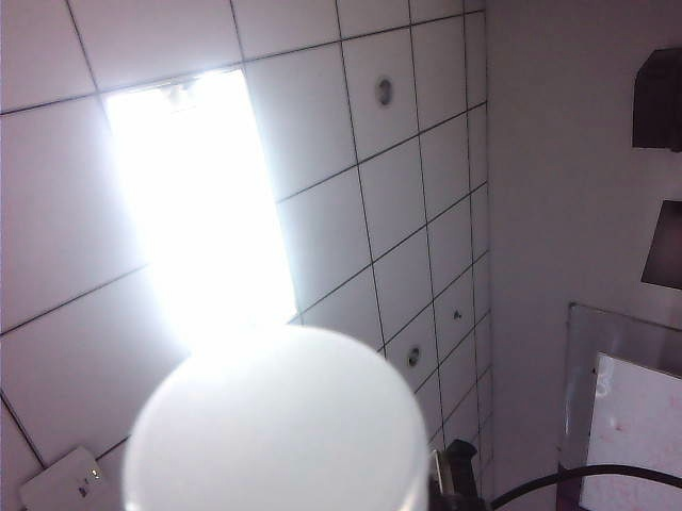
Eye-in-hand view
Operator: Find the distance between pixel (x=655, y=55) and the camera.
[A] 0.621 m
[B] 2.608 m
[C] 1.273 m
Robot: B
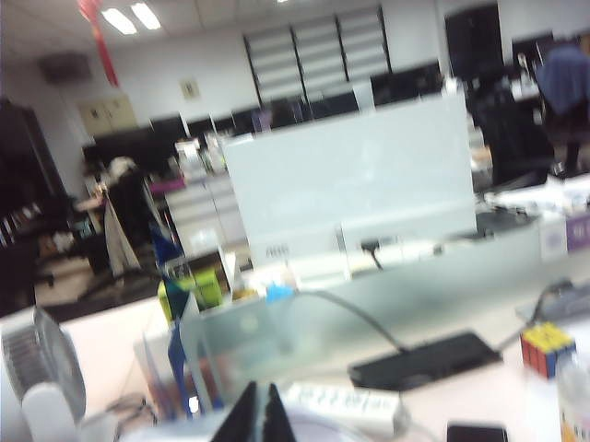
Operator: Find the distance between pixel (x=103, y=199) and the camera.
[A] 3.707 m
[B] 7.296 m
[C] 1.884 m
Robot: A
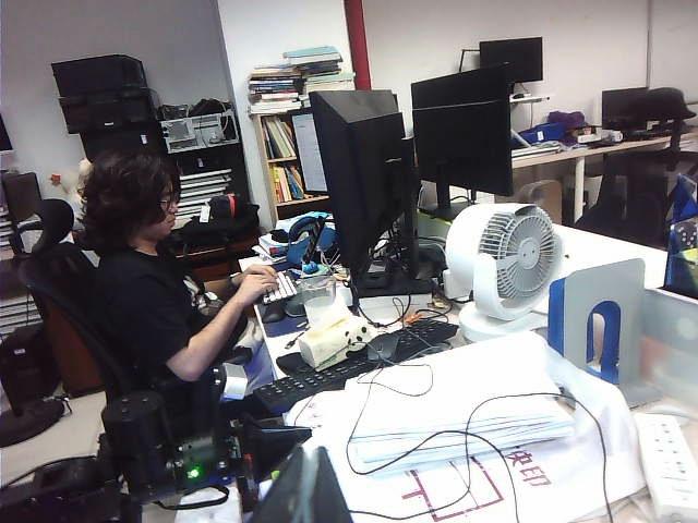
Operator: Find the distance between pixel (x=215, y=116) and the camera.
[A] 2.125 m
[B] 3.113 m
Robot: B
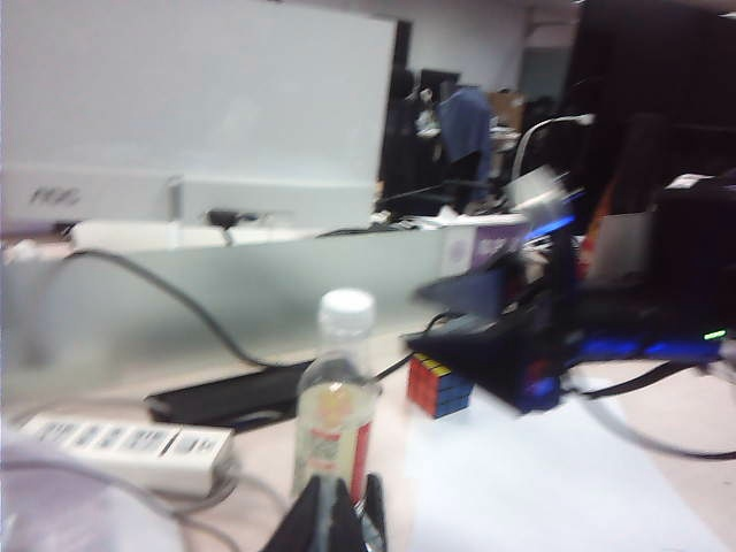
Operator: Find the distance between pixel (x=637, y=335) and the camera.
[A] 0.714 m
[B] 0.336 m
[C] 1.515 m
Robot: B
